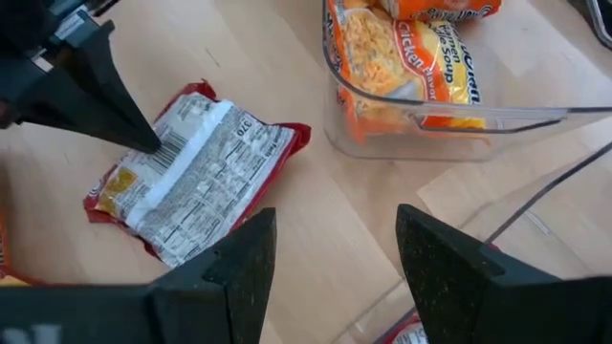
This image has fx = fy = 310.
Query: How far into the scene is the point at (x=62, y=74), counting from the camera in centimetres? Digits only.
Result: 16.8
Query: Straight-line distance, the point at (x=157, y=77) to the point at (x=316, y=97) in centimetres? Digits only.
Result: 13.7
Query: Where along the depth axis is the point at (x=361, y=178), counting from the camera in centimetres? Digits only.
Result: 23.9
Query: What's the distance from my viewpoint to the point at (x=45, y=40) in centimetres? Digits only.
Result: 16.4
Query: i need the depth for the point at (x=157, y=77)
Report lengths in centimetres. Digits only.
Result: 26.3
